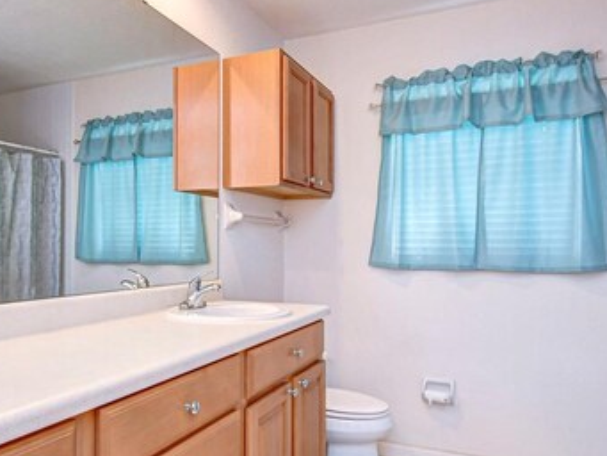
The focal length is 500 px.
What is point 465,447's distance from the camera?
2.63m

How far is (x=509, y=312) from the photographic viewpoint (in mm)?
2551

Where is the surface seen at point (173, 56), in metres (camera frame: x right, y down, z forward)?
(-0.54, -0.70, 1.99)

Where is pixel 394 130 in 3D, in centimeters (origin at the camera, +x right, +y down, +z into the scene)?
(46, -51, 266)

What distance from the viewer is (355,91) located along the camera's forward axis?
111 inches

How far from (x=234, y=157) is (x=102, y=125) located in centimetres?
69

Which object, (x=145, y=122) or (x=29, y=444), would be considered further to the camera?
(x=145, y=122)

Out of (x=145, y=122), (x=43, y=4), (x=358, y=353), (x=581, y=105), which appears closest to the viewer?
(x=43, y=4)

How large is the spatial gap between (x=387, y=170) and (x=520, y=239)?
2.35 ft

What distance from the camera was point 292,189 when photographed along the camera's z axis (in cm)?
243

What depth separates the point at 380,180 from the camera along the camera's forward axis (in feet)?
8.92

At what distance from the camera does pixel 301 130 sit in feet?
7.85

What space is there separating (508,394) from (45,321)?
2137 mm

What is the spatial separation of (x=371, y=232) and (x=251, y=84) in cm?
106

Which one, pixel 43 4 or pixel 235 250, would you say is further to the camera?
pixel 235 250

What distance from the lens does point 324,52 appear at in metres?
2.90

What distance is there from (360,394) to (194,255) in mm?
1110

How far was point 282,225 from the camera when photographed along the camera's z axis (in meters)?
2.87

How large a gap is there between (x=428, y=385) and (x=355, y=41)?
1883 millimetres

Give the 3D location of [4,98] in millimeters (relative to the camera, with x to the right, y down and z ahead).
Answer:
(-841, -363, 1327)

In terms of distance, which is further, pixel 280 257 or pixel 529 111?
pixel 280 257

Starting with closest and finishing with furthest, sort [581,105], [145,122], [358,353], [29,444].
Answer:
[29,444] < [145,122] < [581,105] < [358,353]

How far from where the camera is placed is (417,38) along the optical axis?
2697mm
